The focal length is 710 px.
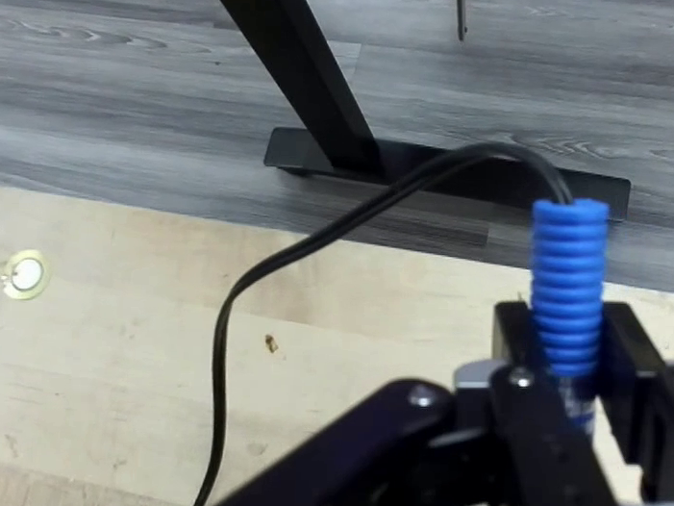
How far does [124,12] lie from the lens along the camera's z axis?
5.409 ft

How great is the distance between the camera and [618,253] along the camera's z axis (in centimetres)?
121.3

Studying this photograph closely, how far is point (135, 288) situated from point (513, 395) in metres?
0.283

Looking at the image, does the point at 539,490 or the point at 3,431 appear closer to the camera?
the point at 539,490

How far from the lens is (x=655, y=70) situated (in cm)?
129.7

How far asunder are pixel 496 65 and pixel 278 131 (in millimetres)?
448

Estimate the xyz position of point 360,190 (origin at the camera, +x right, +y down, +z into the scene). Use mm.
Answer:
(47, -119, 1375)

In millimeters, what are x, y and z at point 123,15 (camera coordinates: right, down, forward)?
(-457, -516, 1647)

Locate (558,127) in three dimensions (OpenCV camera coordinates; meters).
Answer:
(0.422, -0.241, 1.313)

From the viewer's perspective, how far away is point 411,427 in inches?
4.37

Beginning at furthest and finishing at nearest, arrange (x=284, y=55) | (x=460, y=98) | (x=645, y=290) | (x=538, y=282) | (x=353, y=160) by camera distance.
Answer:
(x=460, y=98) > (x=353, y=160) > (x=284, y=55) > (x=645, y=290) > (x=538, y=282)

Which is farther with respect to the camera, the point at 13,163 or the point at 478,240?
the point at 13,163

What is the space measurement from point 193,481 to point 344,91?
82.5 cm

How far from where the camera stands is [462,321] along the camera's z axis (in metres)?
0.321

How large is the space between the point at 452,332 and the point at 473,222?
3.274 feet

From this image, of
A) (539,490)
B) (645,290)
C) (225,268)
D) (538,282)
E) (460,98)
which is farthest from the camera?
(460,98)

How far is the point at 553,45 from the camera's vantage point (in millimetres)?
1368

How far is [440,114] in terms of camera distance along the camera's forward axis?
1.385 meters

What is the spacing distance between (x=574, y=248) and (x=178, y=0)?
162.1 cm

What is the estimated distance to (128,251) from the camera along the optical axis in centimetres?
37.8

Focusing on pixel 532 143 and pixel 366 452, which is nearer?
pixel 366 452

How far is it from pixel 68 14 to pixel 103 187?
1.437 ft

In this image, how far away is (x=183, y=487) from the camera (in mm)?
333
